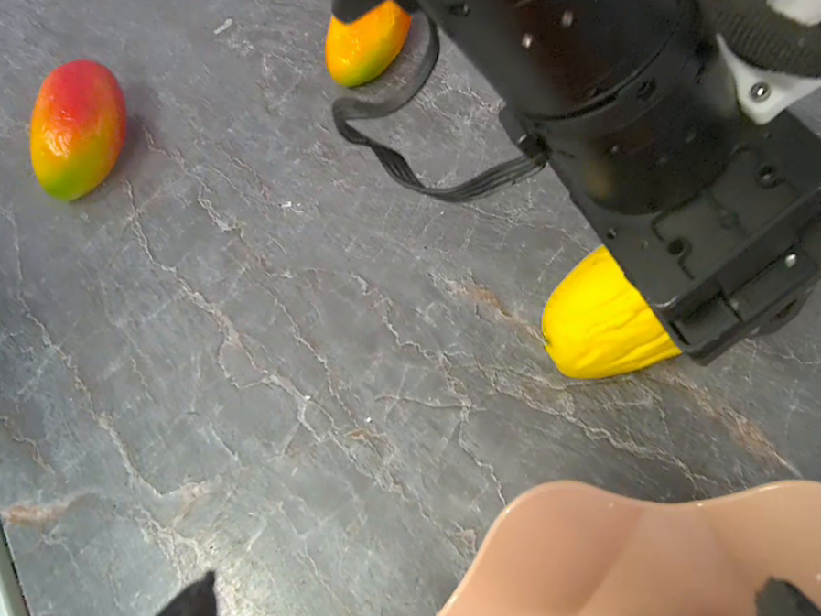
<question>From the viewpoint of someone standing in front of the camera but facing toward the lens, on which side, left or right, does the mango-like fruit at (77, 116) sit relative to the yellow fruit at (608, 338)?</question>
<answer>right</answer>
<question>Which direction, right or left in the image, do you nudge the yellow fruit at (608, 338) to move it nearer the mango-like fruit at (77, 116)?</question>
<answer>left</answer>
